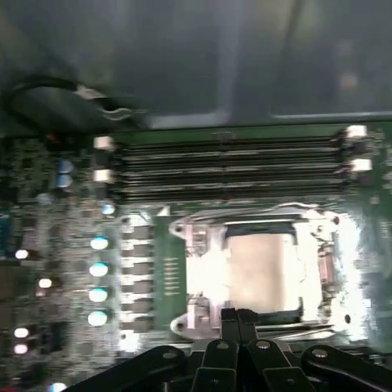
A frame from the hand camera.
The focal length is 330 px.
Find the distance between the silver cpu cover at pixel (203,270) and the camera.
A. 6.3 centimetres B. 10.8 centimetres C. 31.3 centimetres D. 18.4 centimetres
D
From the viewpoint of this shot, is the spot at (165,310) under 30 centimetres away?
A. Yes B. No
A
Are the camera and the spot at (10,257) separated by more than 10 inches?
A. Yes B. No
B
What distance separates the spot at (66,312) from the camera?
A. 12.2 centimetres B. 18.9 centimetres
B
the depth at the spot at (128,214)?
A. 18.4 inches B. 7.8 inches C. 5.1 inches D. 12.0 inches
B
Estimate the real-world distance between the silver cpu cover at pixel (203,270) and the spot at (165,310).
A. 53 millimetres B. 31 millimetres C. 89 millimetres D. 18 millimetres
B
